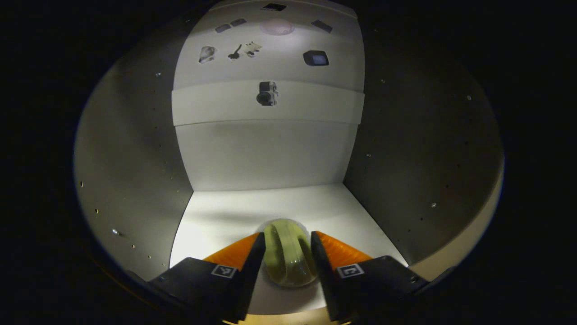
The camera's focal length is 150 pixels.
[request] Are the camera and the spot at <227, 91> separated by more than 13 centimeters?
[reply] yep
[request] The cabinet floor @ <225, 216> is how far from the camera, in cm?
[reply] about 21.4 centimeters
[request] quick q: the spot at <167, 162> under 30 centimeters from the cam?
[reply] yep
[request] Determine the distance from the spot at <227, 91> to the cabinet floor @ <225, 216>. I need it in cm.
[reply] about 23.5 centimeters
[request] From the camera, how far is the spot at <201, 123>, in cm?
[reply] about 20.7 centimeters
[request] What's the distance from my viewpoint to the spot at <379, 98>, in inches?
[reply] about 7.5 inches
